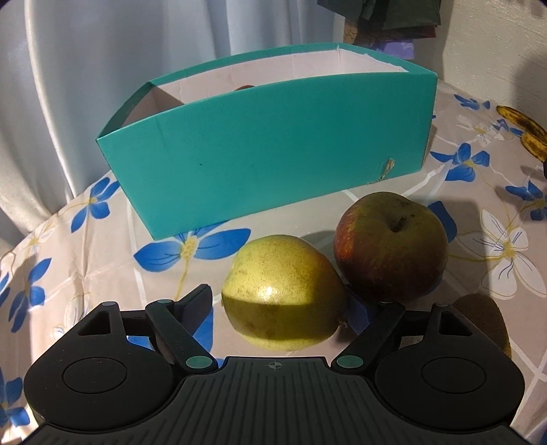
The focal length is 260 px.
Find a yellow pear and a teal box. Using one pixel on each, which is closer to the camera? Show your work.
Yellow pear: at (284, 291), depth: about 10.4 cm
Teal box: at (267, 154), depth: about 18.3 cm
Depths: 10.4 < 18.3
Closer: yellow pear
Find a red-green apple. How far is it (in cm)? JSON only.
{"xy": [391, 246], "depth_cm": 11.8}
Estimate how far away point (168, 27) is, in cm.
29.0
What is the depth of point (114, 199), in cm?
28.0
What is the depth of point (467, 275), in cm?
14.8
